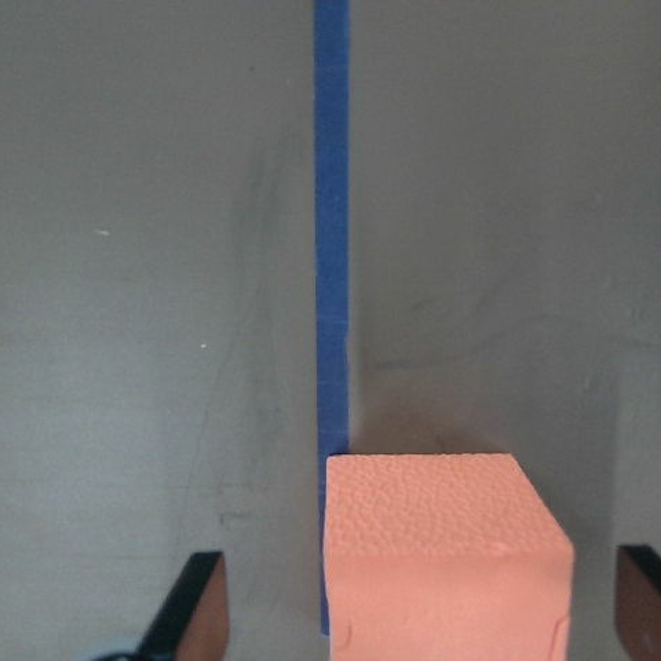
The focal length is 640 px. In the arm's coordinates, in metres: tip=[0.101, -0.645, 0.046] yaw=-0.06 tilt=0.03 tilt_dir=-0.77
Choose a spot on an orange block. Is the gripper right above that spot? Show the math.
Orange block: at (446, 557)
Where the gripper would land: (416, 562)
Offset right in the picture ≈ 0.007 m
Offset up in the picture ≈ 0.005 m
Picture right, in the arm's axes = (cos(yaw), sin(yaw)) = (cos(-0.06), sin(-0.06)) = (0.998, -0.060)
Picture up, in the arm's axes = (-sin(yaw), cos(yaw)) = (0.060, 0.998)
Move = offset right * picture right + offset up * picture up = 0.007 * (0.998, -0.060) + 0.005 * (0.060, 0.998) = (0.007, 0.005) m
Goal = tip + move = (0.101, -0.645) + (0.007, 0.005) = (0.108, -0.640) m
Length of the move = sqrt(0.007^2 + 0.005^2) = 0.009 m
Lined up (within 0.02 m)? 0.009 < 0.02, so yes
